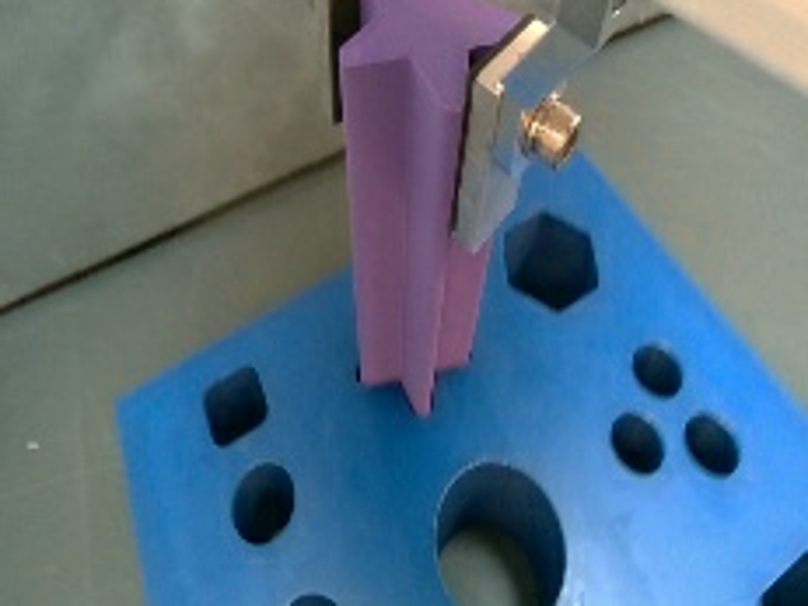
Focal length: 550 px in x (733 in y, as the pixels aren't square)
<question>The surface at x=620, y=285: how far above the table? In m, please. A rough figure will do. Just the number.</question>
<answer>0.05</answer>
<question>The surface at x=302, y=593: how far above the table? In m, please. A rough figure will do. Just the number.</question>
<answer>0.05</answer>
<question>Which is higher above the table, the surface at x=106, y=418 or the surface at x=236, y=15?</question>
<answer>surface at x=236, y=15</answer>
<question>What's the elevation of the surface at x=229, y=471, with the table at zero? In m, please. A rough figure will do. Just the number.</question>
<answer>0.05</answer>
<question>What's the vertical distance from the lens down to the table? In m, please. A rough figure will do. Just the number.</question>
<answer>0.23</answer>
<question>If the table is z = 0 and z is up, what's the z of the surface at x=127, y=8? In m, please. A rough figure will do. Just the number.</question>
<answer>0.08</answer>
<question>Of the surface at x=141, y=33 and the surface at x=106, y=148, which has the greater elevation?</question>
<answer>surface at x=141, y=33</answer>
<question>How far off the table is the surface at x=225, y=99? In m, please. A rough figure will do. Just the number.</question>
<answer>0.04</answer>
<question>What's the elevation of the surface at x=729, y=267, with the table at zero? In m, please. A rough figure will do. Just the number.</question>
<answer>0.00</answer>
